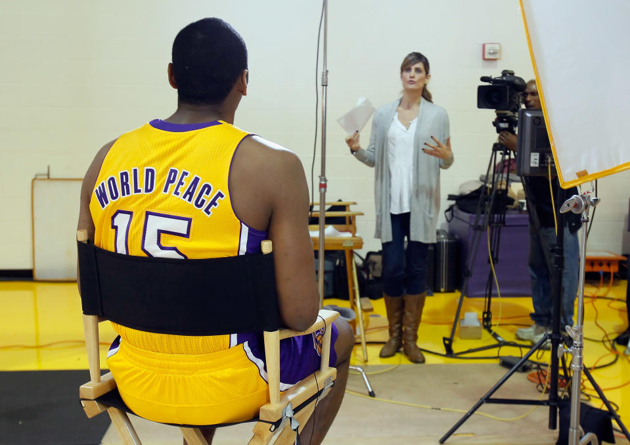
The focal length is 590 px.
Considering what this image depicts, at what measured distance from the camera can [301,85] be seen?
5008 mm

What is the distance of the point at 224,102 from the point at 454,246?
142 inches

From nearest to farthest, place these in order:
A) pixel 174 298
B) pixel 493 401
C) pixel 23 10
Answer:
1. pixel 174 298
2. pixel 493 401
3. pixel 23 10

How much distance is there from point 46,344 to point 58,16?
2842 mm

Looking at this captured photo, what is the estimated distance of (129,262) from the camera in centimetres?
124

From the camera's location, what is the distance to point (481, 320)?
13.0 ft

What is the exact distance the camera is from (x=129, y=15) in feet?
16.1

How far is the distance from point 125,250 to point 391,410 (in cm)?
167

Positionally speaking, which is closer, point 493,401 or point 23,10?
point 493,401

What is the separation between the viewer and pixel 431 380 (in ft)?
9.55

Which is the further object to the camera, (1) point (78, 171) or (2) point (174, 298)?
(1) point (78, 171)

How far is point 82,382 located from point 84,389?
5.45 feet

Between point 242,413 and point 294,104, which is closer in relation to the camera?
point 242,413

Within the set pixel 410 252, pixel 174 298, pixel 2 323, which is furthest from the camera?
pixel 2 323

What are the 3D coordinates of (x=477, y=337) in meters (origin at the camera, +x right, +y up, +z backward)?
(0.99, -0.70, -3.59)

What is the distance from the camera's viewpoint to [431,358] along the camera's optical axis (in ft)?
10.7

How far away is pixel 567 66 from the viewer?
1.73 metres

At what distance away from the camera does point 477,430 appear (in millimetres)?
2375

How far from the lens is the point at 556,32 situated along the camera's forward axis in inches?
68.7

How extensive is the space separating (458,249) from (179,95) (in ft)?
12.1

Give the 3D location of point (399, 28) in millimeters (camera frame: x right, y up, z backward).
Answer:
(705, 1625, -4980)

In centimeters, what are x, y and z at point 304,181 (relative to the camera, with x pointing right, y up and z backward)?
(-2, 9, -129)

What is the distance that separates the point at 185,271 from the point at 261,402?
358mm
